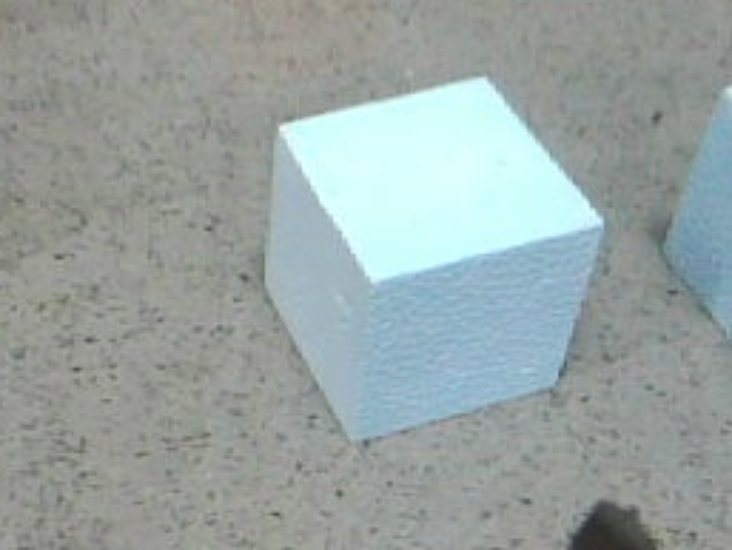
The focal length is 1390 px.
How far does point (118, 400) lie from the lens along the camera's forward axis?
356mm

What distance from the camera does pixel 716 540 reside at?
34.4cm

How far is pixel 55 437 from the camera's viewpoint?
1.135 ft

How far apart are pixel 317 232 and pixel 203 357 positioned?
0.055 m

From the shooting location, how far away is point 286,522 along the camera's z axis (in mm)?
335

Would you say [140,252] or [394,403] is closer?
[394,403]

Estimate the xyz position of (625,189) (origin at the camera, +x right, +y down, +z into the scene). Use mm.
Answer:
(76, -25, 432)

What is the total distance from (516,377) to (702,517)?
55 millimetres

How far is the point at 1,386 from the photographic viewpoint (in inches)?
14.00

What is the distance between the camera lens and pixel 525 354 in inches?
14.06

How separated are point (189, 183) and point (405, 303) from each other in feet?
0.389

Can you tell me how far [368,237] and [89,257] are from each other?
105 millimetres

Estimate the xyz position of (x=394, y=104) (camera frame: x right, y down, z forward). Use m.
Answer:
(0.007, -0.043, 0.359)

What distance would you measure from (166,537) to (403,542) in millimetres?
57

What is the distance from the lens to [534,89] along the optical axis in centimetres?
46.3

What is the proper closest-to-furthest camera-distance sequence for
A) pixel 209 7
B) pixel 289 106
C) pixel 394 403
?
pixel 394 403, pixel 289 106, pixel 209 7

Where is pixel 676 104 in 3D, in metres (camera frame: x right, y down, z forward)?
(0.096, -0.053, 0.463)

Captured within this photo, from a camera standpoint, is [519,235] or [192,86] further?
[192,86]

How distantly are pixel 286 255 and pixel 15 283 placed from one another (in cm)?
7.9

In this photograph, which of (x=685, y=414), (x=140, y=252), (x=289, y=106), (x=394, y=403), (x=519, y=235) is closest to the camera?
(x=519, y=235)

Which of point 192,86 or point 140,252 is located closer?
point 140,252

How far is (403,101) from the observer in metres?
0.359

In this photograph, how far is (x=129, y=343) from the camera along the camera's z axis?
0.371m
